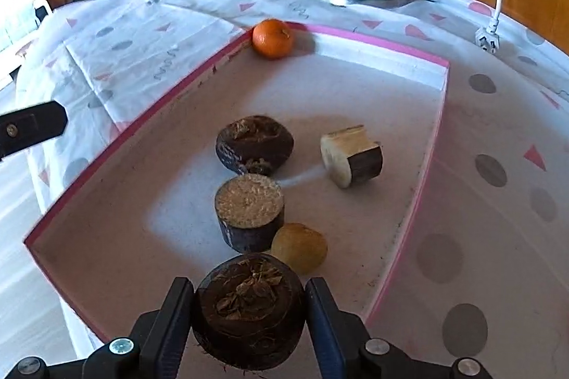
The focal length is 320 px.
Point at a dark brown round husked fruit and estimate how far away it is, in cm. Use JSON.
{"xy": [248, 310], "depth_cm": 10.3}
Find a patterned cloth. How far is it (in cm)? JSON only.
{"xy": [514, 124], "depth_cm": 20.1}
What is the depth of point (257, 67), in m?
0.276
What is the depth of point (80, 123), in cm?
27.7
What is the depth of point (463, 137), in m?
0.199
